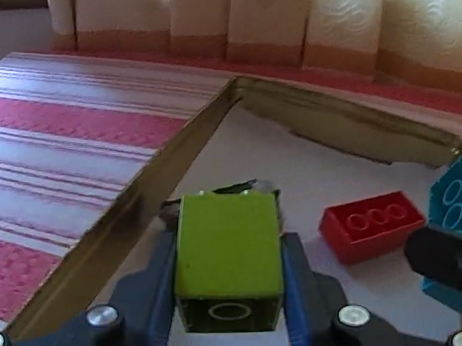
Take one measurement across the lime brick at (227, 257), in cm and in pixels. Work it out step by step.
Physical size ≈ 3.1 cm
Edge pixels: (175, 259), (281, 256)
Apparent size = √((281 - 175)² + (259 - 256)²) = 106 px
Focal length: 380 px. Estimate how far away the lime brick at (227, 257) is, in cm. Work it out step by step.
Depth = focal length · physical size / apparent size = 380 · 3.1 / 106 = 11.1 cm
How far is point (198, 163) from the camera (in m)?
0.27
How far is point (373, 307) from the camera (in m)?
0.19
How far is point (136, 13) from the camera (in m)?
0.43
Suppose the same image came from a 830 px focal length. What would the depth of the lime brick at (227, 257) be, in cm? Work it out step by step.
Depth = focal length · physical size / apparent size = 830 · 3.1 / 106 = 24.3 cm
